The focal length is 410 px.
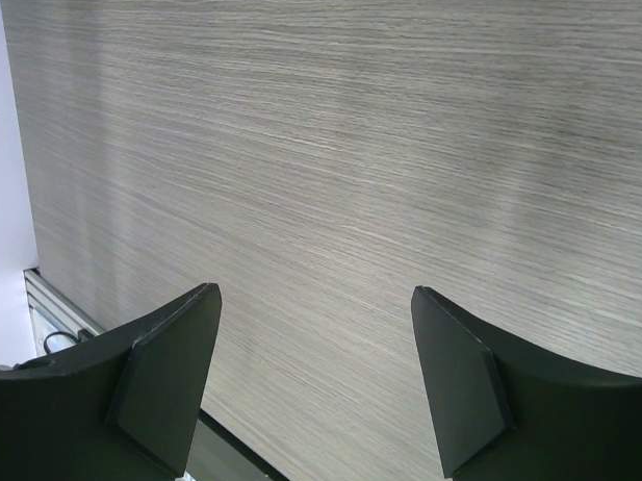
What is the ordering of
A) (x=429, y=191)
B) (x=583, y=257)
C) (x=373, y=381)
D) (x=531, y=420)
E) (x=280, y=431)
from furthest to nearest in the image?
(x=280, y=431) → (x=373, y=381) → (x=429, y=191) → (x=583, y=257) → (x=531, y=420)

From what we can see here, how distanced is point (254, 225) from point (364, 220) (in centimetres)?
11.0

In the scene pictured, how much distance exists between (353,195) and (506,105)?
0.110 m

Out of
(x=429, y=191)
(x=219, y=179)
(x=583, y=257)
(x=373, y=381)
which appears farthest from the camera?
(x=219, y=179)

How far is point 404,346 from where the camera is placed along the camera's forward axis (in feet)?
0.946

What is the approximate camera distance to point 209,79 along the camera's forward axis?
13.40 inches

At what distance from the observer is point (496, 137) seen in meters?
0.221

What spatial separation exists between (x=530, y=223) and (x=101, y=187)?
473 millimetres

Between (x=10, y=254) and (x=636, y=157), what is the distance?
0.864 meters

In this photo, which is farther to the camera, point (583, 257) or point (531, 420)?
point (583, 257)

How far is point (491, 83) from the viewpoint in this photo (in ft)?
0.709

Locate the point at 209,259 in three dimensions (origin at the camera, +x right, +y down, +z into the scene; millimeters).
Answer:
(-109, 19, 399)

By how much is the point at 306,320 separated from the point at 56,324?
57.5cm

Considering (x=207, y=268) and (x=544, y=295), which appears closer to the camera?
(x=544, y=295)

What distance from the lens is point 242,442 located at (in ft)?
1.469

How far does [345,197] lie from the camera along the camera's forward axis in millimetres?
288

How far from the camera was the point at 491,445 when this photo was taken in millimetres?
81

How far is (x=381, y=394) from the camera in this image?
31.1 centimetres

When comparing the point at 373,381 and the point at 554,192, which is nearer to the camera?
the point at 554,192

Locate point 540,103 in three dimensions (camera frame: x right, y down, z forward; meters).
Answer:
(0.111, -0.069, 0.205)

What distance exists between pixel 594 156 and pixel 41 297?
824 mm

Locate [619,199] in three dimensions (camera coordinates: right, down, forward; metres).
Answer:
(0.144, -0.020, 0.195)

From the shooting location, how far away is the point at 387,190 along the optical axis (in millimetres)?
267
